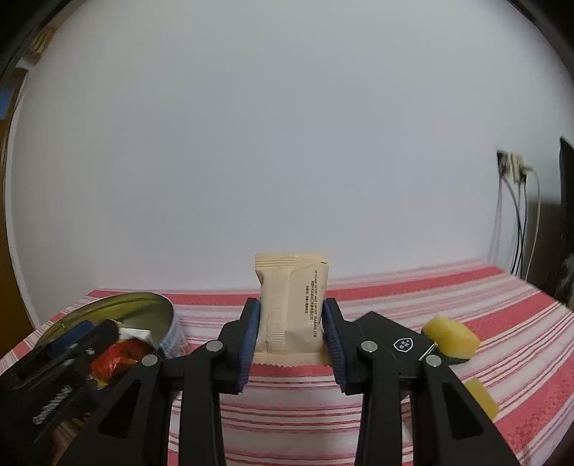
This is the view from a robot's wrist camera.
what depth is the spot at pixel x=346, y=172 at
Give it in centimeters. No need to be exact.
39 centimeters
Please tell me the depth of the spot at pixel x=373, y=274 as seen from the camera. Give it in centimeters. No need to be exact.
44 centimeters
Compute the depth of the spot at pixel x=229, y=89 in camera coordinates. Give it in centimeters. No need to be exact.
34 centimeters
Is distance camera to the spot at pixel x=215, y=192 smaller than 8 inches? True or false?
false
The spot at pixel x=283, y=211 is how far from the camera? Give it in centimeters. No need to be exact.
41 centimeters
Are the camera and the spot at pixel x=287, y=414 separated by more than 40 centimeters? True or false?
false
